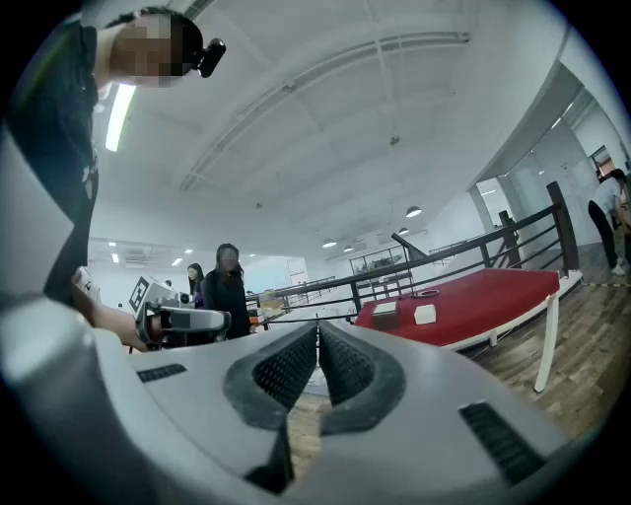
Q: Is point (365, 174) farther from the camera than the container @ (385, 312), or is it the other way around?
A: point (365, 174)
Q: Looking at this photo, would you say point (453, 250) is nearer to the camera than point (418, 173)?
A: Yes
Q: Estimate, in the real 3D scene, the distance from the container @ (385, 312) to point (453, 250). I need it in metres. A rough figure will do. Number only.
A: 1.1
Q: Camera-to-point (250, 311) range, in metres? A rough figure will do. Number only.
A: 1.5
